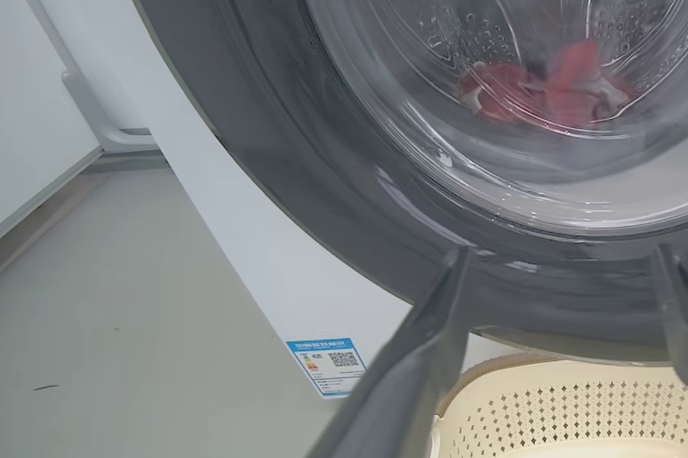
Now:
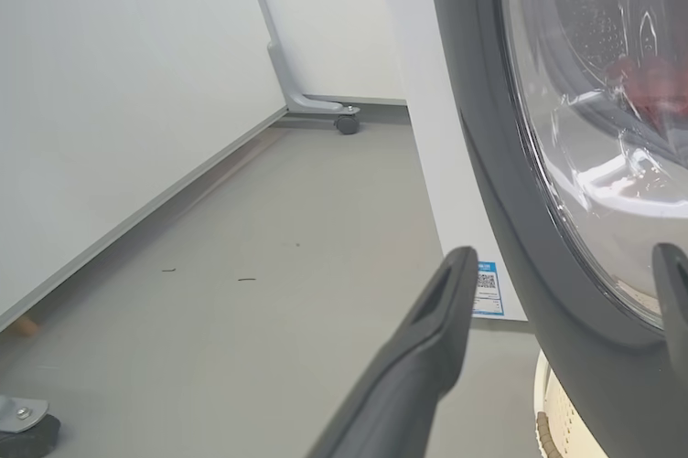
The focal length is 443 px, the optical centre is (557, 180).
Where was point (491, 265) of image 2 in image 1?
[346, 341]
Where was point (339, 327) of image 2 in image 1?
[172, 436]
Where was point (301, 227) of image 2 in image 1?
[123, 303]
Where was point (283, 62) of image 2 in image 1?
[87, 93]
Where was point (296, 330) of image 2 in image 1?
[116, 449]
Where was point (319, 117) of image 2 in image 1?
[147, 154]
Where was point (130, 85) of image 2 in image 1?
out of view
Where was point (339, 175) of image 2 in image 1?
[175, 225]
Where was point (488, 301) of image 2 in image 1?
[354, 378]
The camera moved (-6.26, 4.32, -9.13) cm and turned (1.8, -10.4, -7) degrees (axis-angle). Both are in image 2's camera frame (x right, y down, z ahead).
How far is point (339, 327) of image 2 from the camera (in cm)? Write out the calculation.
In image 1: (172, 436)
Lens distortion: too large to triangulate
Depth ≈ 63.2 cm
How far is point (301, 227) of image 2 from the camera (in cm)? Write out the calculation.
In image 1: (123, 303)
Lens distortion: too large to triangulate
Depth ≈ 82.3 cm
